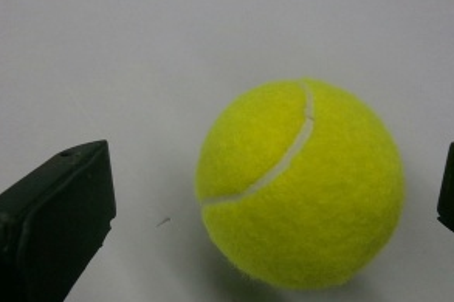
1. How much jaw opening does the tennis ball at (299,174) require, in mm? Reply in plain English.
The tennis ball at (299,174) is approximately 58 millimeters in width.
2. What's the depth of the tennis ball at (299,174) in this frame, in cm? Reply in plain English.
The estimated depth of the tennis ball at (299,174) from the camera is 8.3 centimeters.
